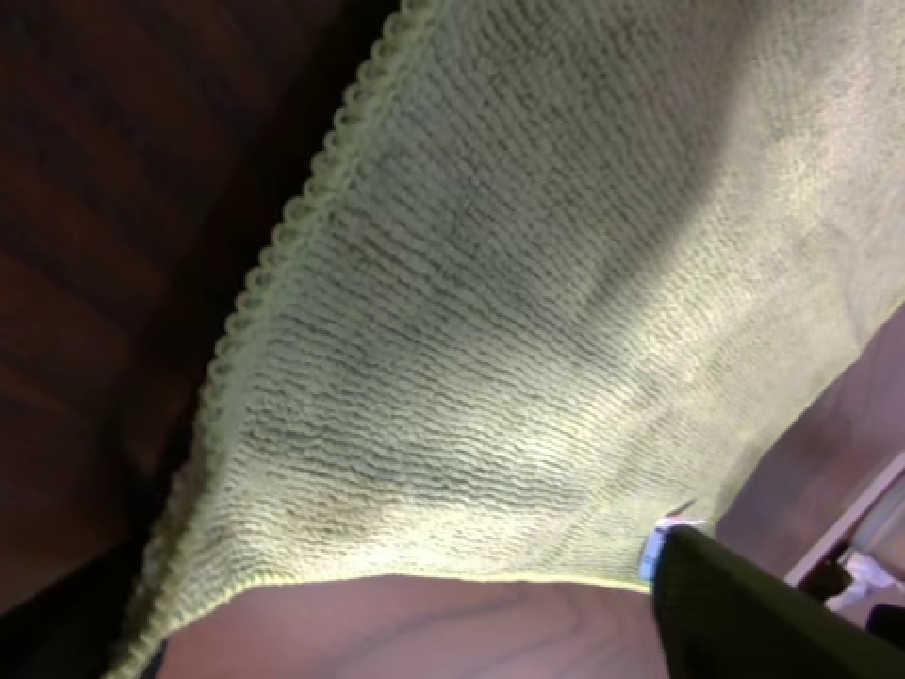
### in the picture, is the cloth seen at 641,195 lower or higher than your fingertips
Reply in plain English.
In the picture, the cloth seen at 641,195 appears higher than the fingertips.

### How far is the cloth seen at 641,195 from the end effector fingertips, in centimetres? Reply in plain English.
The straight-line distance between the gripper tips and the cloth seen at 641,195 is 7.8 cm.

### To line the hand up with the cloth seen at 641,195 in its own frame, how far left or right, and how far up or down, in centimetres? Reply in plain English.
The in-plane displacement from the gripper axis to the cloth seen at 641,195 amounts to 4.5 cm right and 4.7 cm up.

